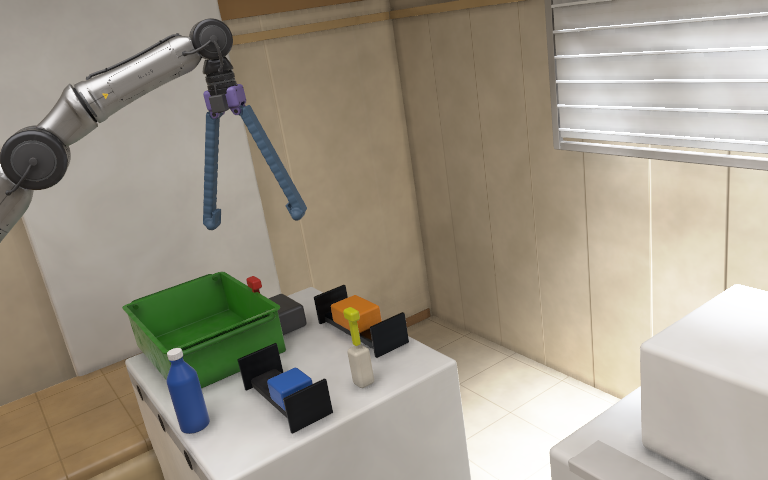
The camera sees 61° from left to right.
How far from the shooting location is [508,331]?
342.9 cm

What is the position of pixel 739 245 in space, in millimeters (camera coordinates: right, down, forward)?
(1225, 19, 2240)

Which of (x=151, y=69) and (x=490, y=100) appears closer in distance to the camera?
(x=151, y=69)

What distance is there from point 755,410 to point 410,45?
264.7cm

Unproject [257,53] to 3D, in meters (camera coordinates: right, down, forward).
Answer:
(-0.591, -0.872, 3.037)

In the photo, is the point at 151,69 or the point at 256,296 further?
the point at 256,296

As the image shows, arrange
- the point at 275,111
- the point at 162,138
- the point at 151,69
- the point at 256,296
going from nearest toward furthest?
the point at 151,69 < the point at 256,296 < the point at 162,138 < the point at 275,111

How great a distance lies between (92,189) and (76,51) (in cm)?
52.5

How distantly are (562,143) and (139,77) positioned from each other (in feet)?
5.633

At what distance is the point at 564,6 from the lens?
7.689 ft

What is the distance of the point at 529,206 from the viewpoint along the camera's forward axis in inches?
118.72

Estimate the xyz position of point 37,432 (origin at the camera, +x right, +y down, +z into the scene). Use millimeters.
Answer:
(-1237, 687, 2321)

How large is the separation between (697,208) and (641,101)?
0.450 meters

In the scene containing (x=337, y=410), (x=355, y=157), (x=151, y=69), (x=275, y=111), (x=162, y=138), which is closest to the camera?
(x=151, y=69)

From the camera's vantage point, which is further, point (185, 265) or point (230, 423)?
point (185, 265)

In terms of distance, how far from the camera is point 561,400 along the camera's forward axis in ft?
9.766

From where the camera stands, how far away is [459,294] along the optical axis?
12.105 ft

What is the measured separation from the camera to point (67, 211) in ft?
8.312

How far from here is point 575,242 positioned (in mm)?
2851

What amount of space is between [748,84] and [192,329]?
192.1 cm

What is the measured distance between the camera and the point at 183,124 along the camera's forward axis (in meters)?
2.726

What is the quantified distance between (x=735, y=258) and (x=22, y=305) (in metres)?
2.748

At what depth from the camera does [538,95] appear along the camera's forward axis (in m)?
2.767
